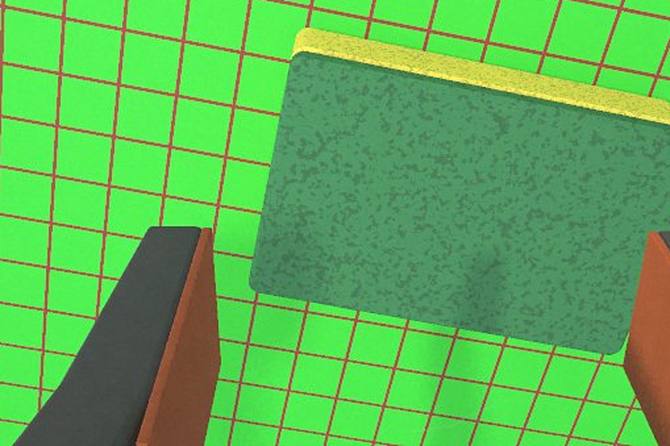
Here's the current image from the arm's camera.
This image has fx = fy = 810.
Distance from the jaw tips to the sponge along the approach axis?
75 mm
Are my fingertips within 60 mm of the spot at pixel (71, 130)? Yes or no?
no
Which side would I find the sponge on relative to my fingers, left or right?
right
